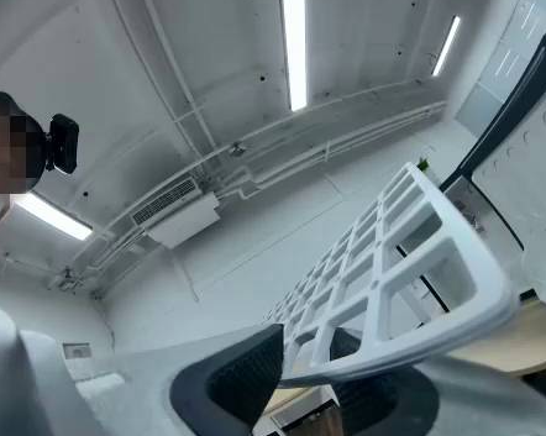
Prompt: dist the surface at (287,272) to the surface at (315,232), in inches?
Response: 27.4

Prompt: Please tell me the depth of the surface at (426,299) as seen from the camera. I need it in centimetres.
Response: 159.9

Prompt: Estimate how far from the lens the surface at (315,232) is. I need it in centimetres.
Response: 260.2

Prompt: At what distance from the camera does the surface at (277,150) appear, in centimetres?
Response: 278.7

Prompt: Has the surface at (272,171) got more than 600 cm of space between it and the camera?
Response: No.

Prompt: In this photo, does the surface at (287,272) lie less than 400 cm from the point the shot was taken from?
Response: Yes.

